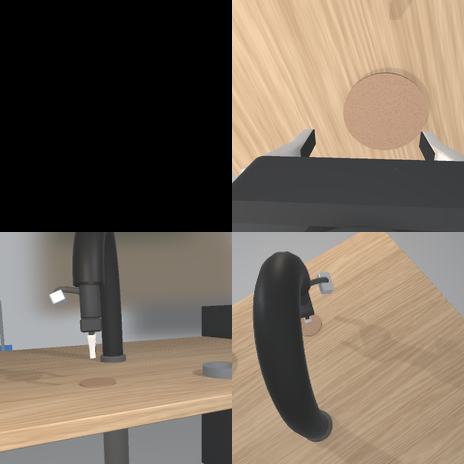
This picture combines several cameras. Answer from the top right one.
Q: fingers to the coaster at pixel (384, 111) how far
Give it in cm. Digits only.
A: 6.6
